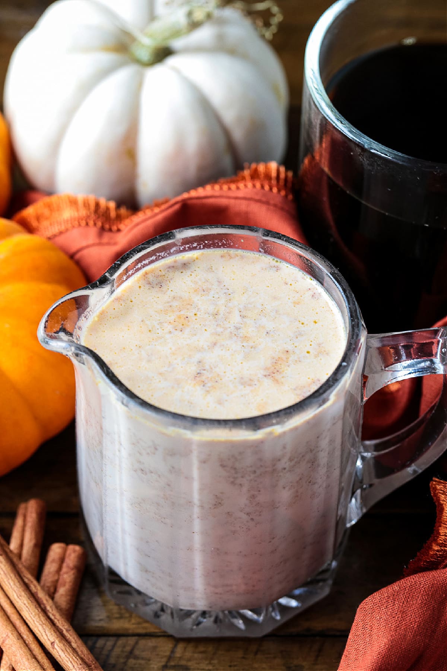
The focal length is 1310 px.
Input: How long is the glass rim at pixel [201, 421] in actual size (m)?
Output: 0.090 m, roughly.
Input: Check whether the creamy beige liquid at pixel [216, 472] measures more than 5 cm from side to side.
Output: yes
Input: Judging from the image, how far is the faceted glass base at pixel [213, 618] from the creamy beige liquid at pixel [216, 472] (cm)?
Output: 7.1 cm or so.
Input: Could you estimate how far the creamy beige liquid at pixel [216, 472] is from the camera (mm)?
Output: I'd estimate 358 mm.
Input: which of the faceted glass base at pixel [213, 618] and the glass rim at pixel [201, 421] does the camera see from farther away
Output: the faceted glass base
